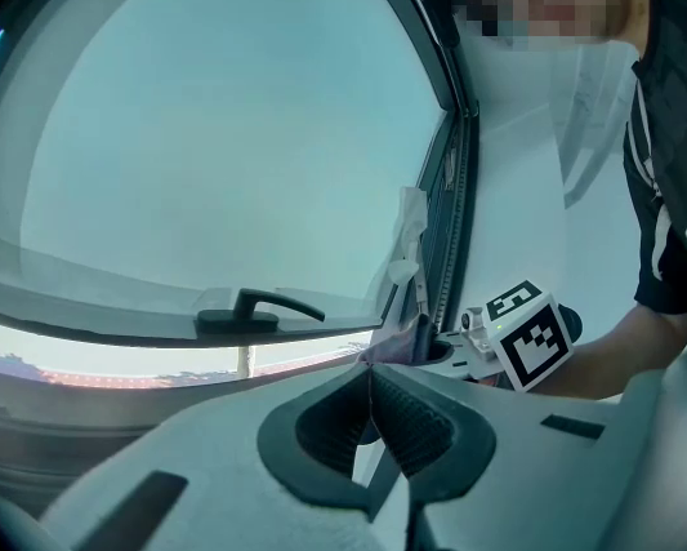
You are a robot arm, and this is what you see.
The point at (276, 296) has a depth from the camera of 267 mm.
From where the picture was taken, the point at (465, 225) is about 465 mm away.
The difference in camera distance, the point at (459, 235) minus the point at (262, 114), is 242 mm.
From the viewpoint of this photo, the point at (398, 287) is 544 mm away.
From the point at (459, 235) to the point at (465, 225) it is 51 mm.
The camera sees the point at (520, 115) at a depth of 346 mm.
The point at (365, 106) lies at roughly 305 mm from the camera.
